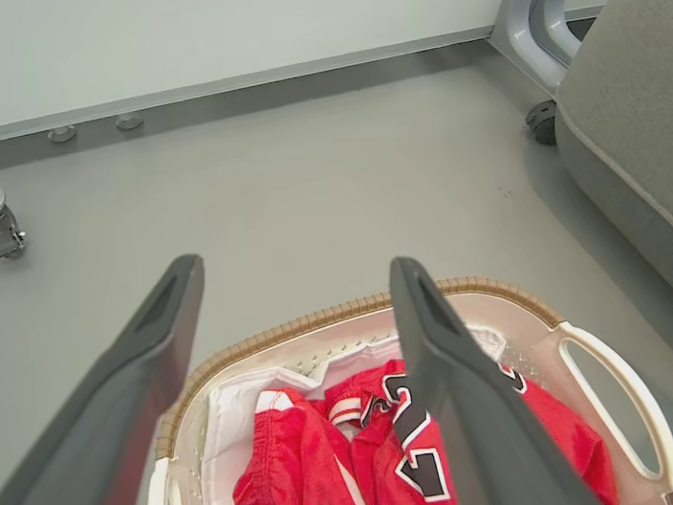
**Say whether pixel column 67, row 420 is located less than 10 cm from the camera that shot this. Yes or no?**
yes

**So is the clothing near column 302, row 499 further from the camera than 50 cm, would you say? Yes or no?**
no

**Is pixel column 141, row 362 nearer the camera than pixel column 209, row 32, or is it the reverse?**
pixel column 141, row 362

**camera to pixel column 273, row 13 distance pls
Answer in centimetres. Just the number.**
55.7

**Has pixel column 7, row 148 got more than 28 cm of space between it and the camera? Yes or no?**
yes

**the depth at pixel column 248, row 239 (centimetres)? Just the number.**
54.9

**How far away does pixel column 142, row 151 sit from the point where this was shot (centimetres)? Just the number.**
61.7

